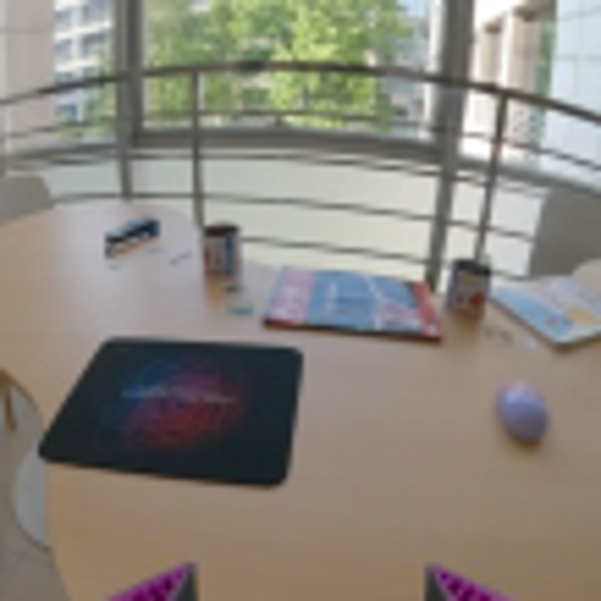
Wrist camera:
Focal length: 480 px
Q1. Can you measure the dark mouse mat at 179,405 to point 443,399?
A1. That's roughly 0.334 metres.

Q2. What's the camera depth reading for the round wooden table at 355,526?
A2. Looks like 0.419 metres.

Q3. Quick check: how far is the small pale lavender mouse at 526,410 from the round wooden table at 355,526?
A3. I'd say 0.266 metres.

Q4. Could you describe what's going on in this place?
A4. A light wooden table with a curved edge stands beside a metal railing, with big windows and green trees beyond it. On the table are a dark mat with a red and blue design, two mugs, some printed material and a rounded lavender object. Two gripper tips with magenta patches poke in at the bottom.

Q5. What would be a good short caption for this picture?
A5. A tabletop by a sunny railing

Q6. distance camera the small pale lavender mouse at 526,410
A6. About 0.533 metres from the camera.

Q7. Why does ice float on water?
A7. Water expands as it freezes, so ice is less dense than liquid water.

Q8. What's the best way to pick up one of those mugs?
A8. Grip it gently around the sides and keep it upright in case there is something inside.

